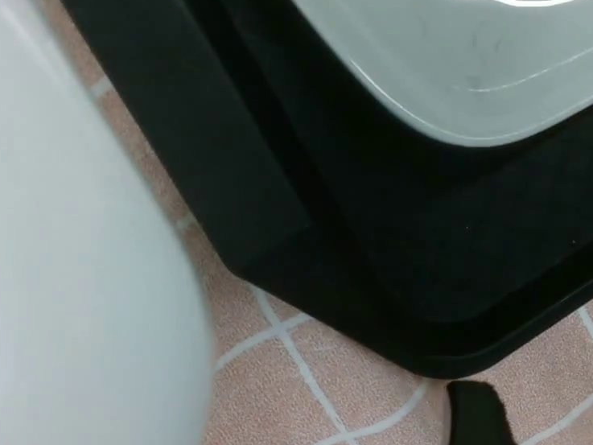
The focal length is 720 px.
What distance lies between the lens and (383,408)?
0.703ft

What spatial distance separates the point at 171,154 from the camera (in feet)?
0.593

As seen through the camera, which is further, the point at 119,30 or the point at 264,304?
the point at 264,304

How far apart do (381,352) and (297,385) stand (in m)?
0.027

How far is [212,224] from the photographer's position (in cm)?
18.3

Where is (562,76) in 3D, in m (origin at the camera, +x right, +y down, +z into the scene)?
(0.075, -0.041, 0.204)

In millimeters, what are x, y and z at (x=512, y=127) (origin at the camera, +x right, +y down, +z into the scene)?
(59, -26, 197)

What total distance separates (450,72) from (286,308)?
8.1 cm

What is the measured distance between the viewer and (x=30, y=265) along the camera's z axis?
7.61 inches

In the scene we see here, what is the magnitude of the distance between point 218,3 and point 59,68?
1.78 inches

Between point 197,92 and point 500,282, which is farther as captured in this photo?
point 500,282

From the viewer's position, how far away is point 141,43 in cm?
17.8

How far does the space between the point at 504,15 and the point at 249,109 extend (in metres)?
0.083

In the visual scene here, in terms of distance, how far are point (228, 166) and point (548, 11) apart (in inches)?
4.19

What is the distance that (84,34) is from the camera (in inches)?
7.00

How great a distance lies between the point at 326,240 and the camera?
19.5 cm

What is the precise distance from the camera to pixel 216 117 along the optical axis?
0.595 feet

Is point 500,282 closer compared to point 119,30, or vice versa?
point 119,30

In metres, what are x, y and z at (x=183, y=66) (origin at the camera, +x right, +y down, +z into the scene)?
(-0.027, -0.038, 0.180)

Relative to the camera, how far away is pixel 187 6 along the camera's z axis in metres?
0.179

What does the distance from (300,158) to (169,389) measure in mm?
74
